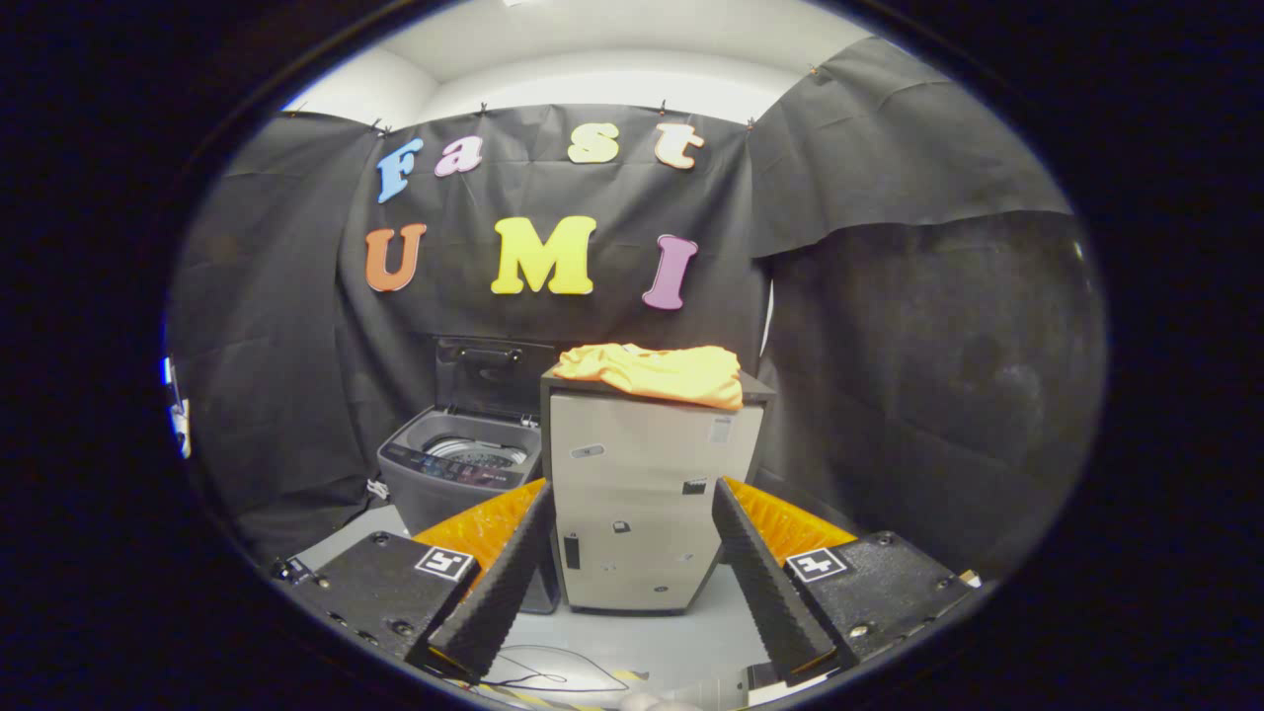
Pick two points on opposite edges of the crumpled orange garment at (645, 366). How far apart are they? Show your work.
True span ≈ 30.7 cm
Endpoints: (561, 354), (742, 381)
Span in the image = √((742 - 561)² + (381 - 354)²) = 183 px
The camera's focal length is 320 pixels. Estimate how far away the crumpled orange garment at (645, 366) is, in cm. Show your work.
Depth = focal length × true span / span in the image = 320 × 30.7 / 183 = 53.7 cm
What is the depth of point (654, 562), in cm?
61.2
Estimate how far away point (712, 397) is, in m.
0.477
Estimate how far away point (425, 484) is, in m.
0.495
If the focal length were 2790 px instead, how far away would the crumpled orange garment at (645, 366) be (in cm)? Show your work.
Depth = focal length × true span / span in the image = 2790 × 30.7 / 183 = 468.0 cm
